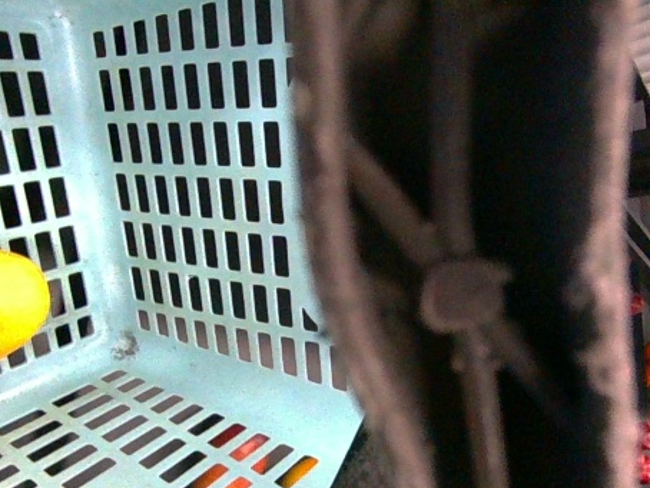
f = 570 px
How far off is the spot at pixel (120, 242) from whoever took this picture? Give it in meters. 0.338
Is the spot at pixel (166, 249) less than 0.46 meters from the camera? yep
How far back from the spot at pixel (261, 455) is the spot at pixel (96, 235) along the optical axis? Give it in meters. 0.068
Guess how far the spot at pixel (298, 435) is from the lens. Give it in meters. 0.270
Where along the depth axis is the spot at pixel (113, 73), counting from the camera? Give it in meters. 0.308
